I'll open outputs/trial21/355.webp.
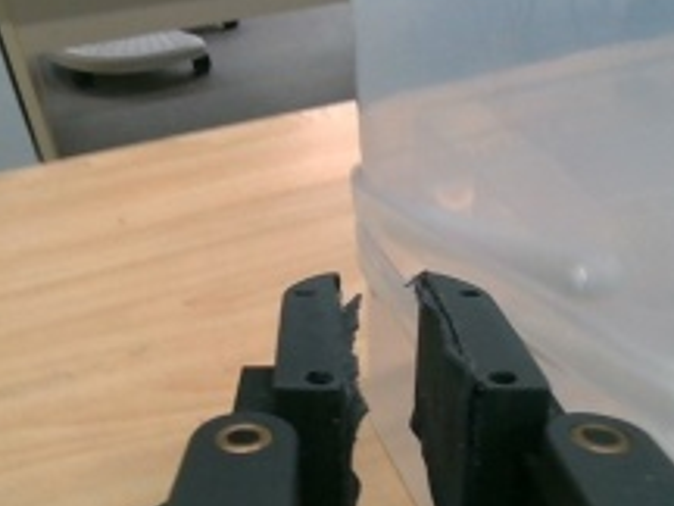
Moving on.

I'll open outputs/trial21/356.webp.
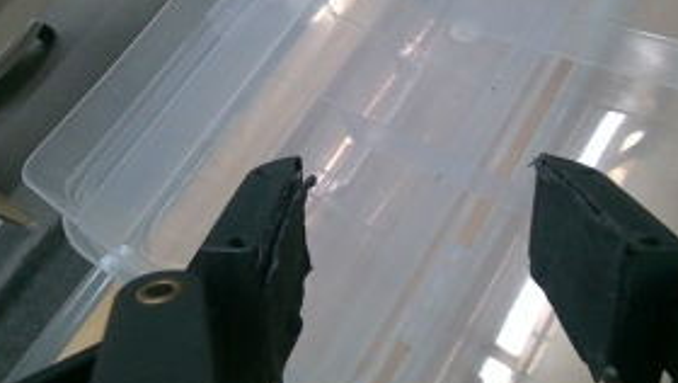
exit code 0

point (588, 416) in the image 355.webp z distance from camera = 7.3 centimeters.
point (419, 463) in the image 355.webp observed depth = 28.4 centimeters.
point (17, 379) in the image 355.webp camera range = 32.3 centimeters.
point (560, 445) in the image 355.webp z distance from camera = 6.8 centimeters.
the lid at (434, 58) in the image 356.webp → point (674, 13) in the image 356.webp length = 17.7 centimeters.
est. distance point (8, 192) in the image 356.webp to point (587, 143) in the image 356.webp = 150.0 centimeters.
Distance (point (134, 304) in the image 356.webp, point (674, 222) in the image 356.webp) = 32.7 centimeters.
